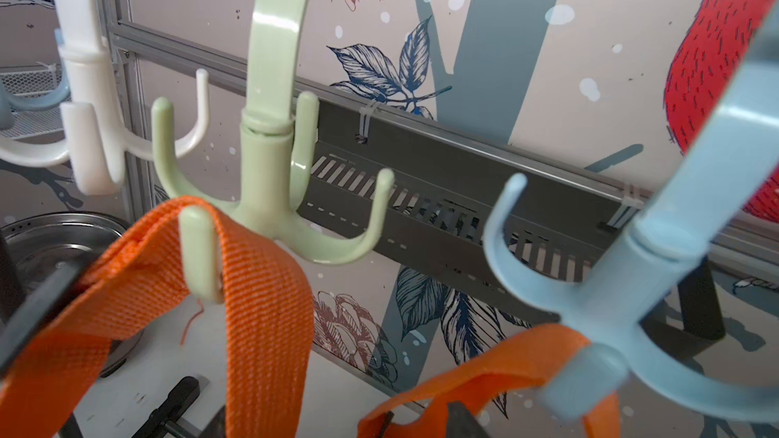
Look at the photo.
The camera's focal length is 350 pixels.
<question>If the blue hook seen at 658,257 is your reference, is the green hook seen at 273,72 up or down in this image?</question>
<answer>up</answer>
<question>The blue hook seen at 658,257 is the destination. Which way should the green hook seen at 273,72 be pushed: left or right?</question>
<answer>right</answer>
